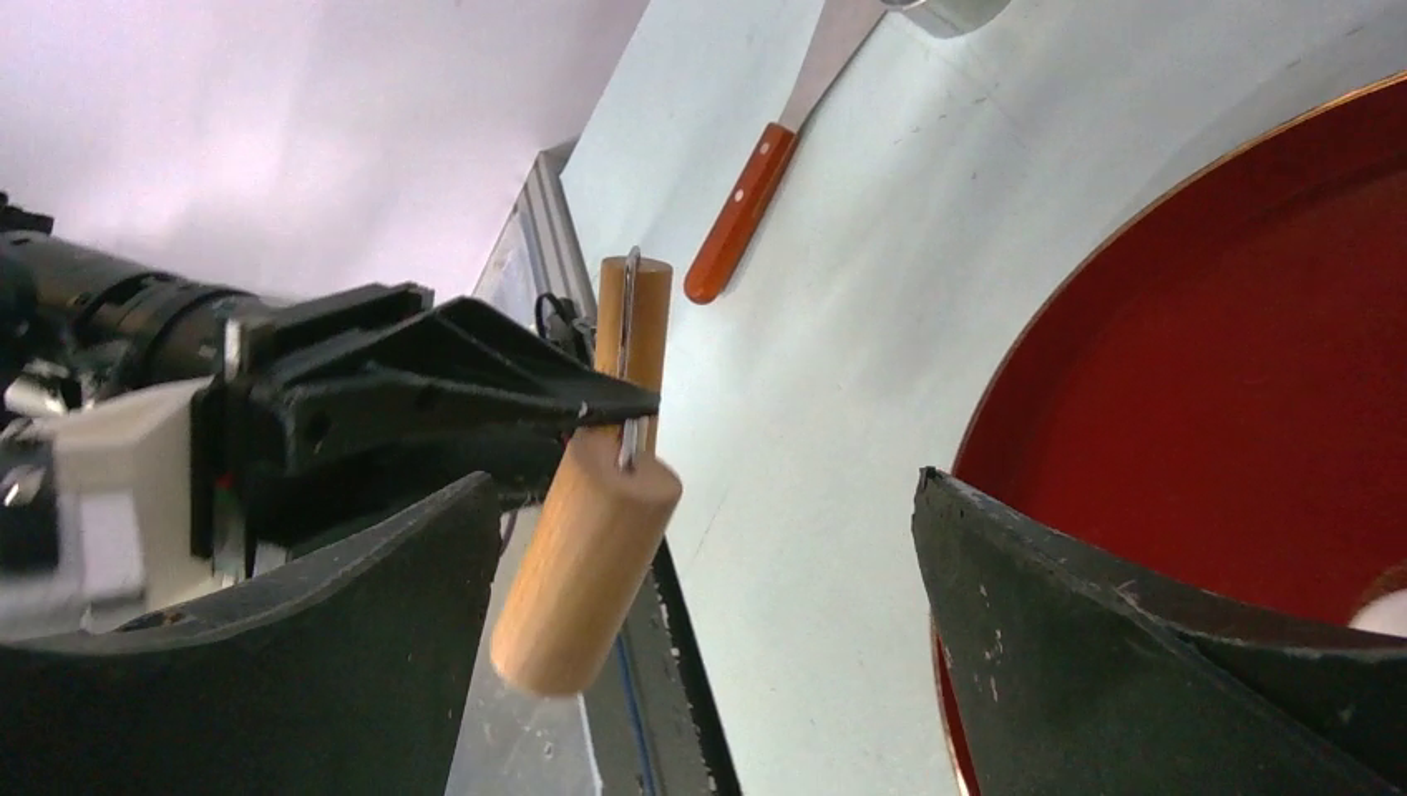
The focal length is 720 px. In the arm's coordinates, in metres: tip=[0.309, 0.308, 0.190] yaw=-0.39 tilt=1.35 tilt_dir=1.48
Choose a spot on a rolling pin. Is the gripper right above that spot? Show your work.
Rolling pin: at (613, 496)
Spot straight below the gripper: (1089, 543)
Offset right in the image ~ -0.021 m
Offset up in the image ~ -0.001 m
Image right, in the arm's axes = (cos(yaw), sin(yaw)) = (cos(-0.39), sin(-0.39)) = (0.925, -0.380)
Image up, in the arm's axes = (-sin(yaw), cos(yaw)) = (0.380, 0.925)
Move = offset right * image right + offset up * image up = -0.021 * (0.925, -0.380) + (-0.001) * (0.380, 0.925) = (-0.020, 0.007) m
Target = tip + move = (0.309, 0.308) + (-0.020, 0.007) = (0.289, 0.315) m
Length of the move = sqrt((-0.020)**2 + 0.007**2) = 0.021 m
Lined up (within 0.02 m)? 0.021 >= 0.02, so no
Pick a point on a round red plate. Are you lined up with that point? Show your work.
Round red plate: at (1188, 427)
Spot straight below the gripper: (1089, 543)
Offset right in the image ~ 0.039 m
Offset up in the image ~ 0.033 m
Image right, in the arm's axes = (cos(yaw), sin(yaw)) = (cos(-0.39), sin(-0.39)) = (0.925, -0.380)
Image up, in the arm's axes = (-sin(yaw), cos(yaw)) = (0.380, 0.925)
Move = offset right * image right + offset up * image up = 0.039 * (0.925, -0.380) + 0.033 * (0.380, 0.925) = (0.049, 0.016) m
Target = tip + move = (0.309, 0.308) + (0.049, 0.016) = (0.358, 0.324) m
Length of the move = sqrt(0.049**2 + 0.016**2) = 0.052 m
Lined up (within 0.02 m)? 0.052 >= 0.02, so no
